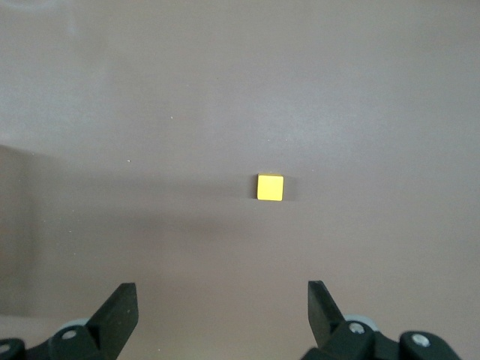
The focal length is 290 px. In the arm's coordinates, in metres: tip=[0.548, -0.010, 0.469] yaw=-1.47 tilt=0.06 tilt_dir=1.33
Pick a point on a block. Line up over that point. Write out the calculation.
Block: at (270, 187)
Where the gripper would land: (247, 187)
Error right in the image ≈ 0.048 m
Error up in the image ≈ 0.006 m
Image right, in the arm's axes = (cos(yaw), sin(yaw)) = (cos(-1.47), sin(-1.47)) = (0.101, -0.995)
Image up, in the arm's axes = (-sin(yaw), cos(yaw)) = (0.995, 0.101)
Move = error right × image right + error up × image up = 0.048 × (0.101, -0.995) + 0.006 × (0.995, 0.101) = (0.011, -0.047) m
New position = tip + move = (0.548, -0.010) + (0.011, -0.047) = (0.559, -0.057) m
Distance to move = √(0.011² + (-0.047)²) = 0.048 m
Lined up to begin with (within 0.02 m)? 0.048 ≥ 0.02, so no
